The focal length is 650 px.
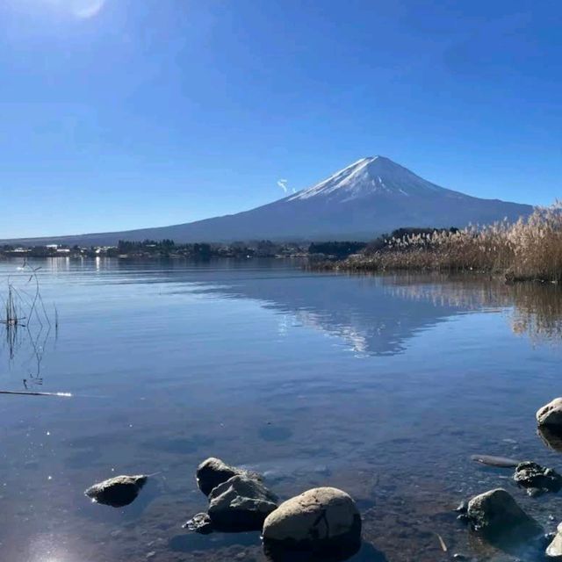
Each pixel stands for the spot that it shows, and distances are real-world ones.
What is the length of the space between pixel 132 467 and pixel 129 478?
324 mm

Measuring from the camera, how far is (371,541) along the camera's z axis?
9.39 ft

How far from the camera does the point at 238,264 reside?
133 ft

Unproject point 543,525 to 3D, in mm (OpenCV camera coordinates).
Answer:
(1177, 1098, 2928)

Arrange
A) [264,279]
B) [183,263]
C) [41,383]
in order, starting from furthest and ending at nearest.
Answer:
1. [183,263]
2. [264,279]
3. [41,383]

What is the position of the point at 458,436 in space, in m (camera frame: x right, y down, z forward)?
(1.12, 0.98, 4.11)

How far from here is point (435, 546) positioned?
279cm

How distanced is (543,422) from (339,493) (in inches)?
77.8

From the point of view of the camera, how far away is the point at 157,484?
346 cm

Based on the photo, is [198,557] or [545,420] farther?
[545,420]

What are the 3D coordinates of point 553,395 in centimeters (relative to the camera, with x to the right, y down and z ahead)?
(214, 90, 511)

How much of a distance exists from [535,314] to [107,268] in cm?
3112

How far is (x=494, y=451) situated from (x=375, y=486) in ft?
2.96

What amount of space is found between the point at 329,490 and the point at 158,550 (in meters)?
0.79

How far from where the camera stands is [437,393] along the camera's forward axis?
5.26 meters

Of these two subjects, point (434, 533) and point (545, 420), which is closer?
point (434, 533)

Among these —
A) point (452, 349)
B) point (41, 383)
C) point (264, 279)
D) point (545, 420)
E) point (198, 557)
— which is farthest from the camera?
point (264, 279)

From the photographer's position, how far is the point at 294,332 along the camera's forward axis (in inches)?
353

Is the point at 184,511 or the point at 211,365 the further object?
the point at 211,365

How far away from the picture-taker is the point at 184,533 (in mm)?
2934

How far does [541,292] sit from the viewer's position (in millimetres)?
14250

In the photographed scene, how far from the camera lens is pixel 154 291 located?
17.3m

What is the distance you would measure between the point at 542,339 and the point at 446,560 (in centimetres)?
573
